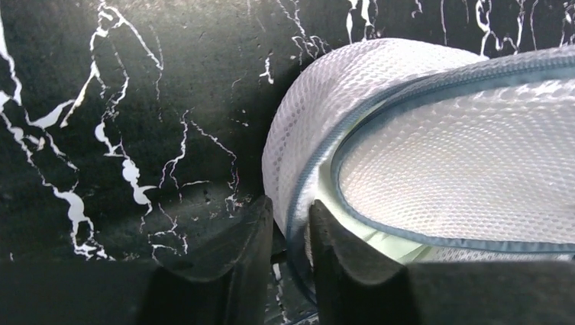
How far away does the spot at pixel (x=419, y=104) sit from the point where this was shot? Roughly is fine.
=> The camera is 4 inches from the spot at pixel (x=419, y=104).
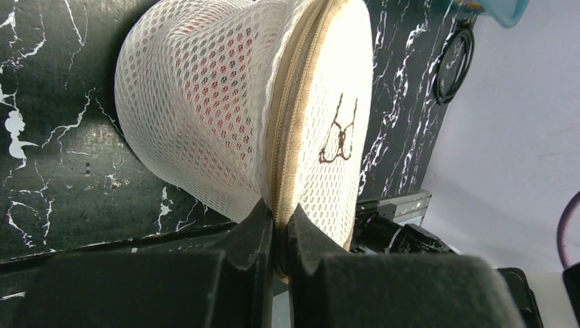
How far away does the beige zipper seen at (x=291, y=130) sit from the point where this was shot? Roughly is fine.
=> The camera is 4 inches from the beige zipper seen at (x=291, y=130).
